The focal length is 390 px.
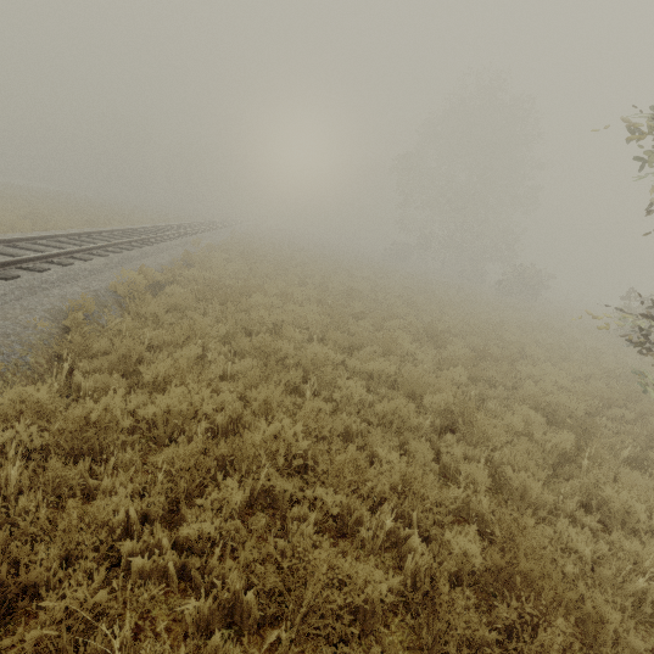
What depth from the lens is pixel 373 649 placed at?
2828 mm

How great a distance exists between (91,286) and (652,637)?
10.6m

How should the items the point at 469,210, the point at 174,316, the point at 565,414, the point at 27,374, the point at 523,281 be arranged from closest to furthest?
1. the point at 27,374
2. the point at 565,414
3. the point at 174,316
4. the point at 523,281
5. the point at 469,210

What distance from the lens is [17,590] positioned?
8.16 ft

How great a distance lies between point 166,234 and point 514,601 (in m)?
19.9

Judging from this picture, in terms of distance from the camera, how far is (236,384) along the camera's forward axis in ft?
19.1

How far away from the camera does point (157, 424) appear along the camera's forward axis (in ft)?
16.1

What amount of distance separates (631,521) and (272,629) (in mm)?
4369

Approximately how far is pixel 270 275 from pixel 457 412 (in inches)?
446

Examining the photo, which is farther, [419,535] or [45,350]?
[45,350]

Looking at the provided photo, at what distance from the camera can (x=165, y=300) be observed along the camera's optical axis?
914 centimetres

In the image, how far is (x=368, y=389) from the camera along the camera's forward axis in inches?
315

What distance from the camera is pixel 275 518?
4008mm

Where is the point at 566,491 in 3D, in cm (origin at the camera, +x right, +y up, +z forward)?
(322, -221, 533)

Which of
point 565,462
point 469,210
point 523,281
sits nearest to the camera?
point 565,462

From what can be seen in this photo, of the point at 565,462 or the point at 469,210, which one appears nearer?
the point at 565,462

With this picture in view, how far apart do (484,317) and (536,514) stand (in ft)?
45.4

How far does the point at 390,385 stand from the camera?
826 cm

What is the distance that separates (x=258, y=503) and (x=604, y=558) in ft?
11.9

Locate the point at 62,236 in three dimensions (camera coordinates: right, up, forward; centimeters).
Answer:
(-883, 301, 1278)

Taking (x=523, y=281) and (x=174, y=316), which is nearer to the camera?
(x=174, y=316)

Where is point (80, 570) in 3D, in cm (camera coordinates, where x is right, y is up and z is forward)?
(-174, -172, 273)
